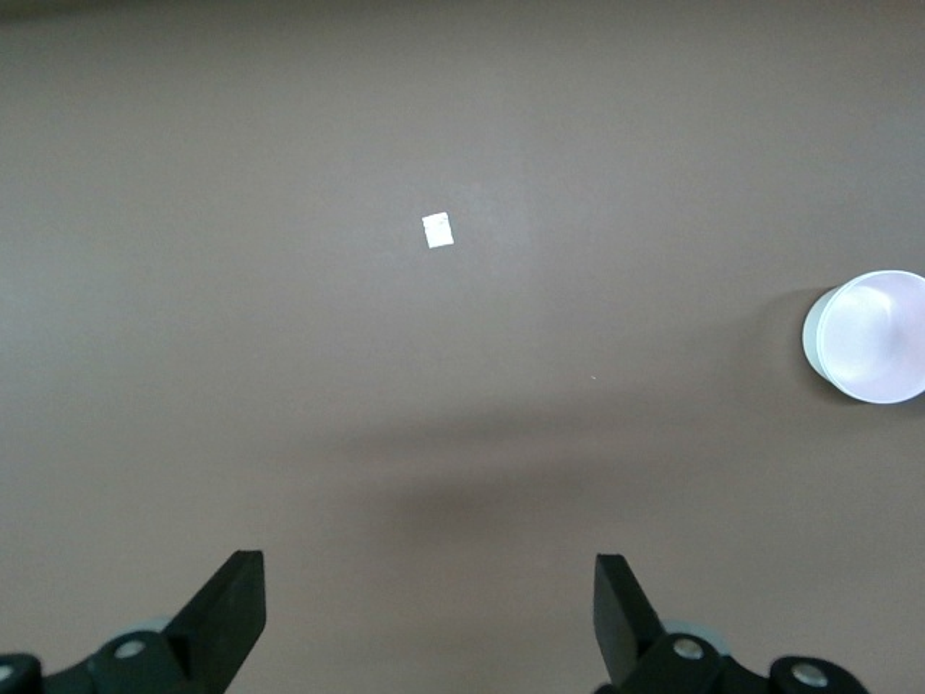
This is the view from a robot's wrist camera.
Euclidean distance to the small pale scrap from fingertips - 418 mm.
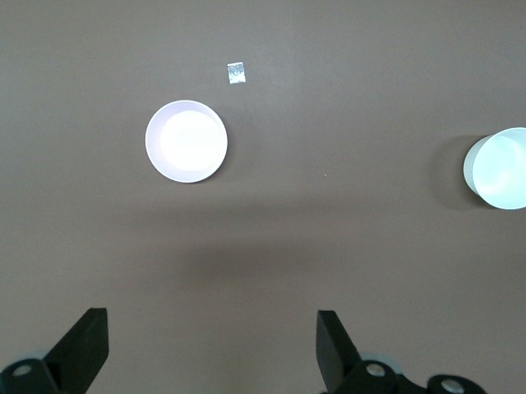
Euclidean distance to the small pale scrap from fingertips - 440 mm.
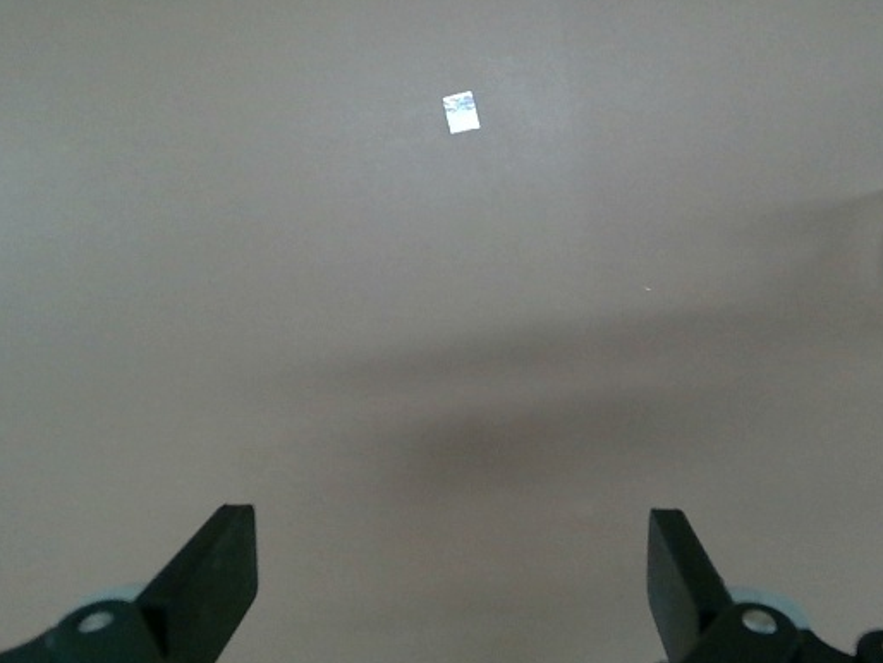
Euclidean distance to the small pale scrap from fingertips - 416 mm.
